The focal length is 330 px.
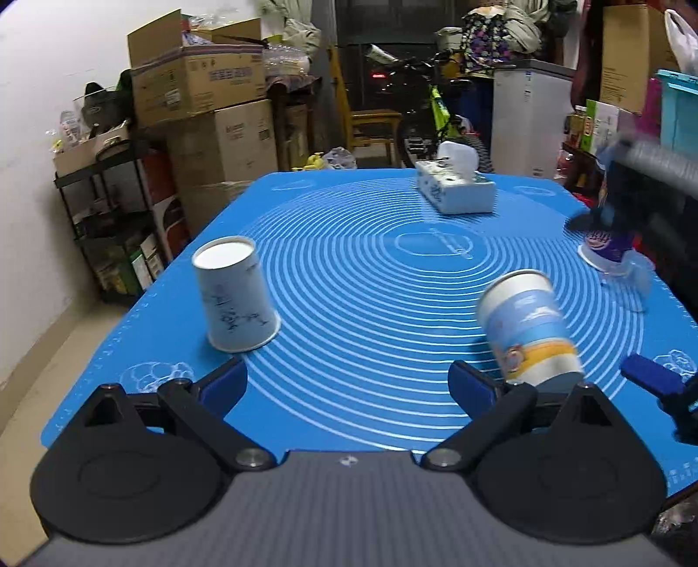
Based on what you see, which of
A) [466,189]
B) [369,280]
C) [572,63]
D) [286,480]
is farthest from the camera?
[572,63]

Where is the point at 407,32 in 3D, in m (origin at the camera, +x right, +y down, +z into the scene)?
(0.512, -2.233, 2.226)

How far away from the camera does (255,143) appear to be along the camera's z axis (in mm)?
1063

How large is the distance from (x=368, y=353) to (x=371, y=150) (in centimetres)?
256.3

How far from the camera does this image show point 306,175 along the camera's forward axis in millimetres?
632

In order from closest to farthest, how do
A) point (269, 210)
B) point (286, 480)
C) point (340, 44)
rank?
point (286, 480) < point (269, 210) < point (340, 44)

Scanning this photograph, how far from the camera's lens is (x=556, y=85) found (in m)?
1.008

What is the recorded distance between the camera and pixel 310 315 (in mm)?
282

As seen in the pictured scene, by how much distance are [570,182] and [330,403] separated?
1.309 metres

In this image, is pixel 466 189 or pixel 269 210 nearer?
pixel 466 189

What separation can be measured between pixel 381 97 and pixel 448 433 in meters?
3.048

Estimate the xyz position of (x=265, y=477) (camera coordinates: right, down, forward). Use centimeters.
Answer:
(-1.6, 3.6, 5.2)

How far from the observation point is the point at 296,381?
0.730 feet

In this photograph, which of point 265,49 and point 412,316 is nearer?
point 412,316

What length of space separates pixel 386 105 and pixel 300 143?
157.5 centimetres

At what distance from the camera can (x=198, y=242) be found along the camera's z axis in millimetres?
416

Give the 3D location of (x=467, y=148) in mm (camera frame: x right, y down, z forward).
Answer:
(161, -186, 401)

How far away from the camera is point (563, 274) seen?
30.9cm

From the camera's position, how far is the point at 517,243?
1.207 ft

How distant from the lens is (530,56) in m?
1.370

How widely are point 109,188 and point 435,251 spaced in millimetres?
1165

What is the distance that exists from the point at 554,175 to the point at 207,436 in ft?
5.364

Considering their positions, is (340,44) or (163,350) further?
(340,44)
